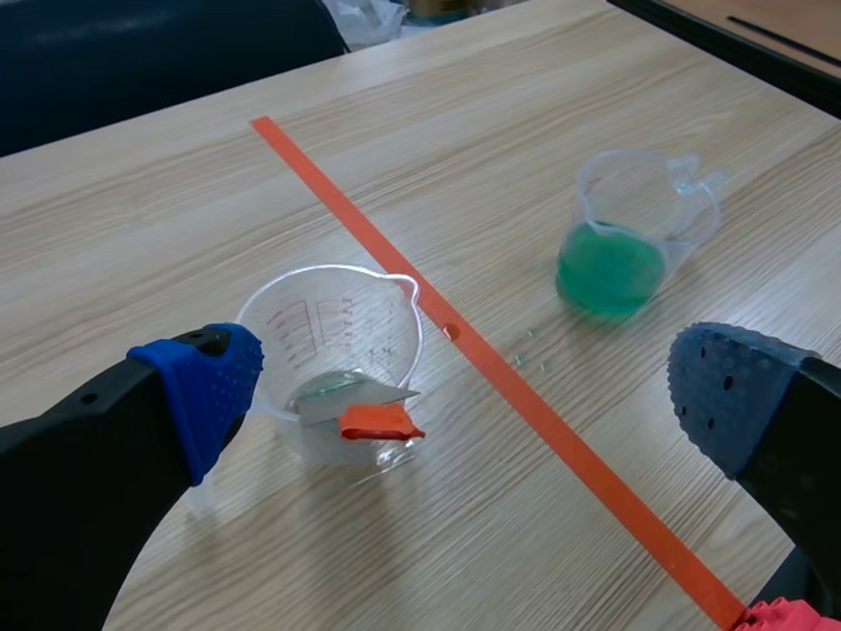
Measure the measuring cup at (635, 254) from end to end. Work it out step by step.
Real span ≈ 11.3 cm
Edges: (623, 312), (658, 154)
Apparent span = sqrt((658 - 623)^2 + (312 - 154)^2) = 162 px
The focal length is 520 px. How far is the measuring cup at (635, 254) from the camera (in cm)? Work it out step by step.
Depth = focal length * real span / apparent span = 520 * 11.3 / 162 = 36.3 cm
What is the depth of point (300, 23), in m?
0.572
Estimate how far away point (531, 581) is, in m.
0.273
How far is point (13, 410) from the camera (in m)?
0.312
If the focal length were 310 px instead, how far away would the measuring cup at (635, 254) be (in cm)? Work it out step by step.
Depth = focal length * real span / apparent span = 310 * 11.3 / 162 = 21.6 cm
